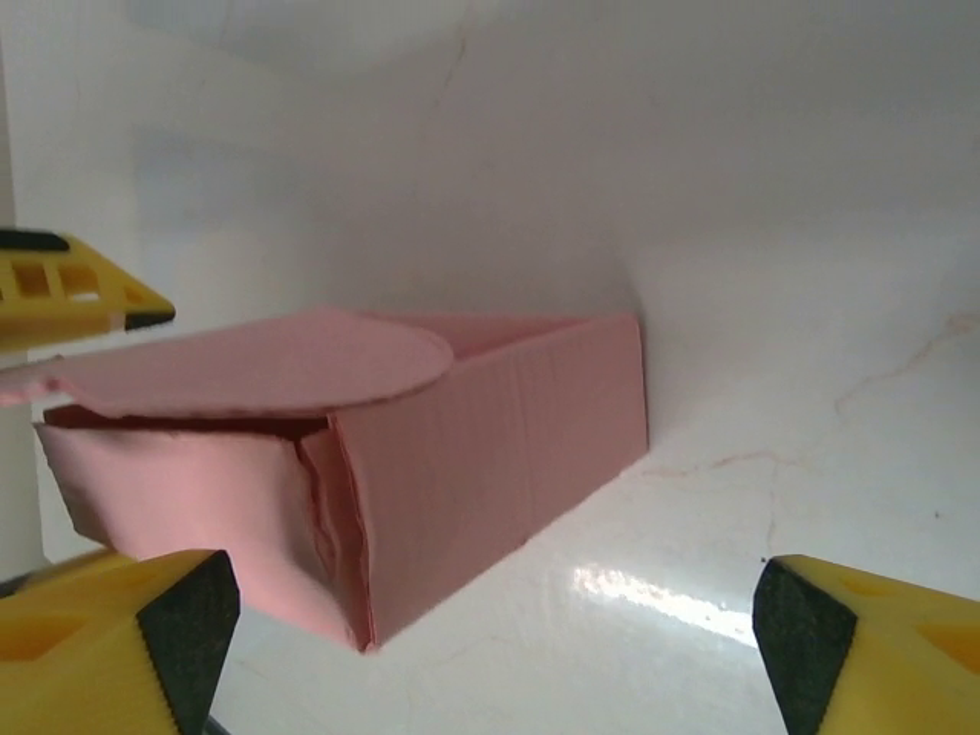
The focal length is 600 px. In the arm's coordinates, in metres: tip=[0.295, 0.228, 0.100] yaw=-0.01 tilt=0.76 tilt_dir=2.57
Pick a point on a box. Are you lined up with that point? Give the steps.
Box: at (490, 444)
Where the gripper would land, going straight down: (699, 471)
Error right in the image ≈ -0.016 m
Error up in the image ≈ 0.017 m
Image right, in the arm's axes = (cos(yaw), sin(yaw)) = (cos(-0.01), sin(-0.01)) = (1.000, -0.010)
Image up, in the arm's axes = (-sin(yaw), cos(yaw)) = (0.010, 1.000)
Move = error right * image right + error up * image up = -0.016 * (1.000, -0.010) + 0.017 * (0.010, 1.000) = (-0.016, 0.017) m
Goal = tip + move = (0.295, 0.228) + (-0.016, 0.017) = (0.279, 0.245) m
Distance to move = sqrt((-0.016)^2 + 0.017^2) = 0.023 m
Lined up (within 0.02 m)? 0.023 >= 0.02, so no
